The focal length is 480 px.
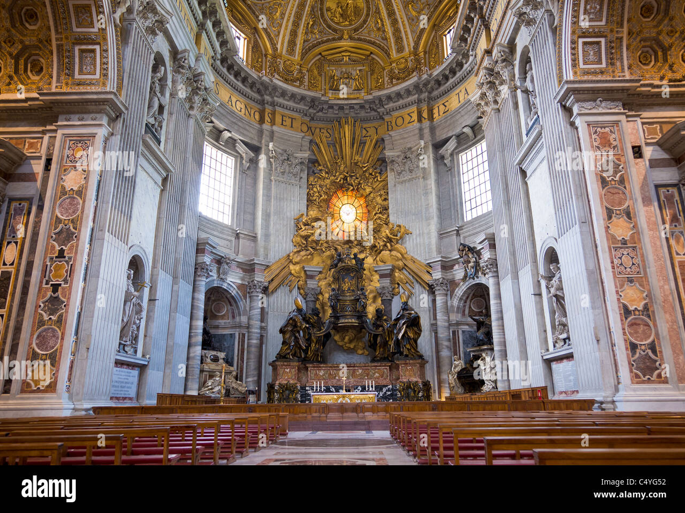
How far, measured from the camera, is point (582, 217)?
8.71 m

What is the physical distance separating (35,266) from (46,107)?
11.0ft

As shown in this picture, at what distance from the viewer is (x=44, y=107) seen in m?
9.59

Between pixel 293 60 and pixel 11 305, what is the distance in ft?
53.6

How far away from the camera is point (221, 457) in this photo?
13.5 feet

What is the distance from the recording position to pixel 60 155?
917 centimetres

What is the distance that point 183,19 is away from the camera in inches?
534

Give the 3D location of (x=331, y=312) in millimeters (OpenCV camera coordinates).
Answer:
(-417, 2058, 17611)

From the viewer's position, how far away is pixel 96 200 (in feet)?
29.7

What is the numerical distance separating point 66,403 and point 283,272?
10.8m

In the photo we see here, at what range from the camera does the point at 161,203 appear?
12.4 meters

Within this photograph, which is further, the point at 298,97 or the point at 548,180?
the point at 298,97

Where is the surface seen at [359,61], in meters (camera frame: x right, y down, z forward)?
(0.79, -9.21, 22.45)

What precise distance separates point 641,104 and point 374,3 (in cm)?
1564

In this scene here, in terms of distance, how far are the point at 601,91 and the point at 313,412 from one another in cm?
840

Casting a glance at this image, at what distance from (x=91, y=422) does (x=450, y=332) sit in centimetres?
1407

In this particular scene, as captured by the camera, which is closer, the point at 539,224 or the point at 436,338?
the point at 539,224

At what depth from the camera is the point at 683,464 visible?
1.79 m

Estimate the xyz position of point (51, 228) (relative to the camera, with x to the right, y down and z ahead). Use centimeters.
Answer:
(-536, -52, 880)
